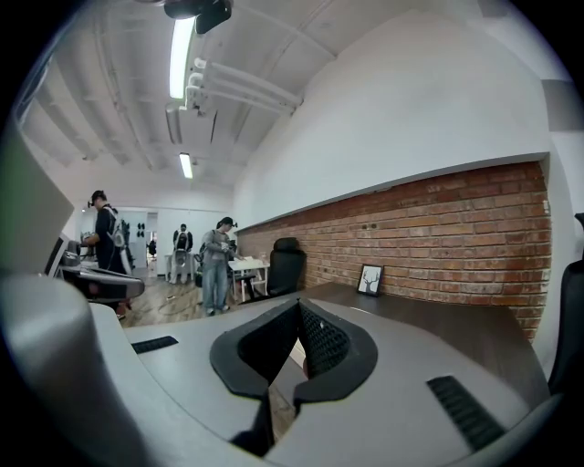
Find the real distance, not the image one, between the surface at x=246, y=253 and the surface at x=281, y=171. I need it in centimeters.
247.5 cm.
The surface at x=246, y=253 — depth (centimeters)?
339.8 cm.
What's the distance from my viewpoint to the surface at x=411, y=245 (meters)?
0.644 m.
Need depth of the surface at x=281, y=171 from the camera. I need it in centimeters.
162.2 cm.
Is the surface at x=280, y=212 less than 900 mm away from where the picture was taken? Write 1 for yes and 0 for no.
0
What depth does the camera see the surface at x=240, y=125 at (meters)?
1.971 m.
